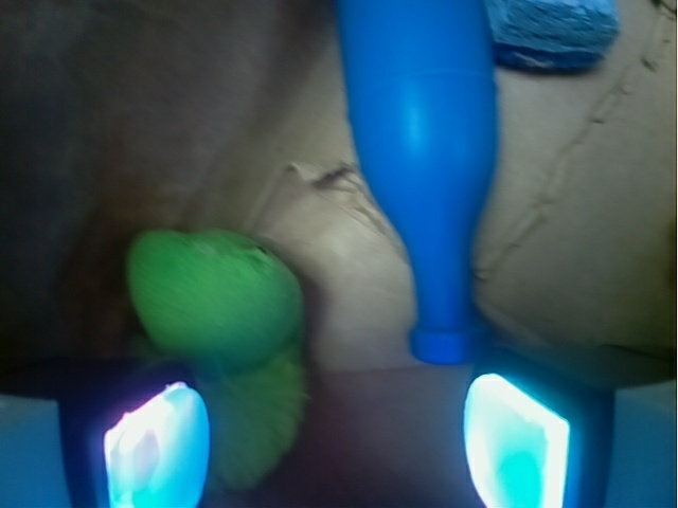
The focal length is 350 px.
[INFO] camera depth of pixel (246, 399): 7.6 centimetres
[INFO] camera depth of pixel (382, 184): 7.5 centimetres
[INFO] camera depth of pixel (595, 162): 8.2 centimetres
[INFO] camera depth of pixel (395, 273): 9.3 centimetres
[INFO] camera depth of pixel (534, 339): 8.6 centimetres
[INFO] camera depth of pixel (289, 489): 10.1 centimetres
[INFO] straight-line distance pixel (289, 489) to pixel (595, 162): 12.3 centimetres
